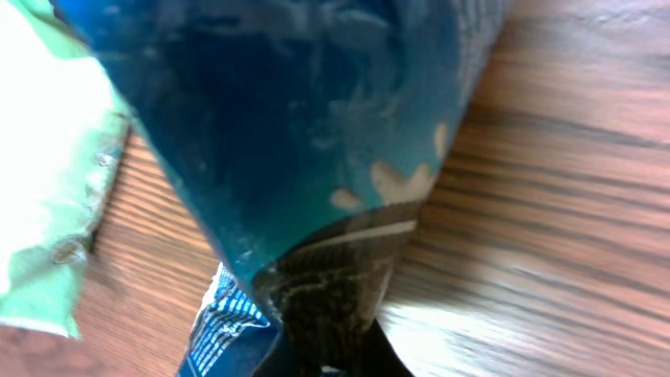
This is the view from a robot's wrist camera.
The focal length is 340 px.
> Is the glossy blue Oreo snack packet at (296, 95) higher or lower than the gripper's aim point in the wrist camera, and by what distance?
6.1 cm up
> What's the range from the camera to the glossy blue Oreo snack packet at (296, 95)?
5.7 cm
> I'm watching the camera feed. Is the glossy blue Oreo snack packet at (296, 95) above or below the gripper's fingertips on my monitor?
above
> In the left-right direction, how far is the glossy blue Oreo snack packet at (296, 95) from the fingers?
0.6 cm to the left
